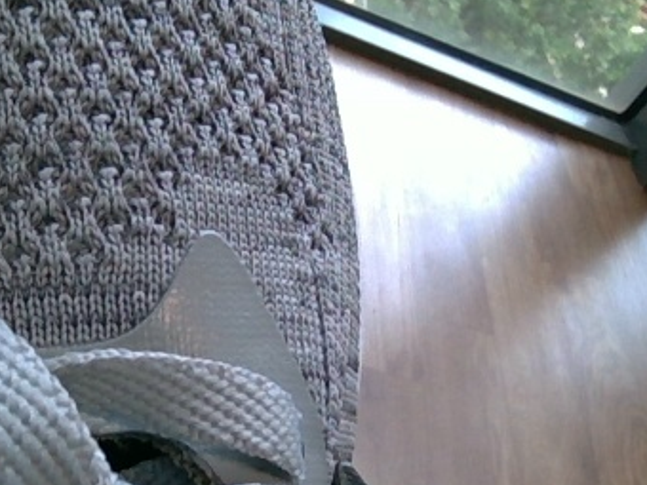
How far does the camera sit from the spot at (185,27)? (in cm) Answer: 10 cm
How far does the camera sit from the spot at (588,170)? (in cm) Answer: 124 cm
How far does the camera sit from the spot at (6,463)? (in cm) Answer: 6 cm
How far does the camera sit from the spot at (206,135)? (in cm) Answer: 10 cm
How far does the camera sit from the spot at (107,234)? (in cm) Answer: 8 cm
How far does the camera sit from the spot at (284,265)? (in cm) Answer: 9 cm
